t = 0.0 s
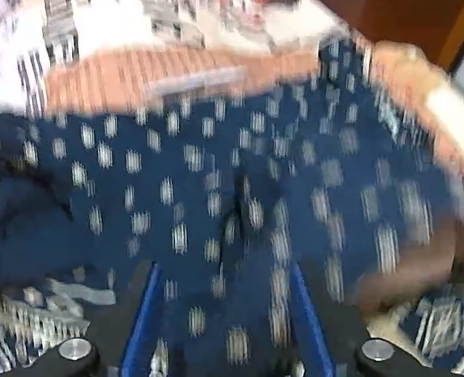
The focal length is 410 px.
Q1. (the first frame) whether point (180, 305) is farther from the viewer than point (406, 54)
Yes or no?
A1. No

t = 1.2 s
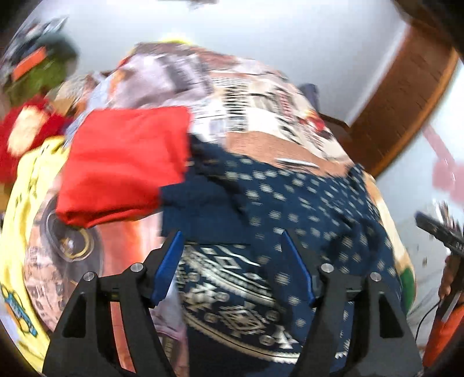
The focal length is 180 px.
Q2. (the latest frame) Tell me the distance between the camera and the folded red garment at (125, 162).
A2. Approximately 9.4 inches

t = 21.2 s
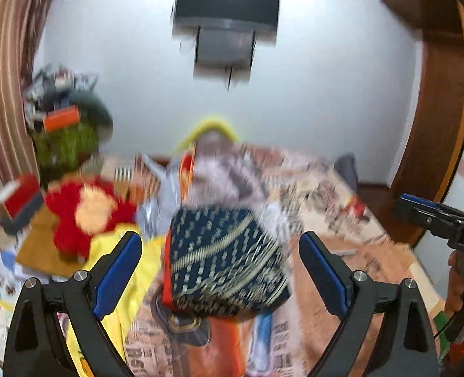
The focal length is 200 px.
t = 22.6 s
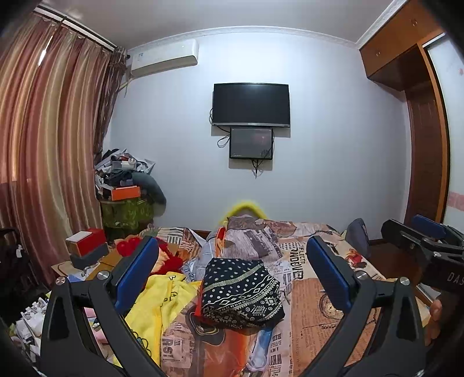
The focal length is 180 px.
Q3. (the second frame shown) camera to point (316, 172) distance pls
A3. Approximately 14.3 inches

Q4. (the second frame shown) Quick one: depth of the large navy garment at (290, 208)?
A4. Approximately 9.5 inches

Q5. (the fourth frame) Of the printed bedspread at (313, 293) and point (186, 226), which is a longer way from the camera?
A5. Point (186, 226)

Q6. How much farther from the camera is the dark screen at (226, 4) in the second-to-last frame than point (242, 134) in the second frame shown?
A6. 23.6 inches

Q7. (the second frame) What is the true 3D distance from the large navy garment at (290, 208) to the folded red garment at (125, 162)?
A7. Approximately 10.1 inches

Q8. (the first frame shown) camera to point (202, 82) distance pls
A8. Approximately 16.0 inches

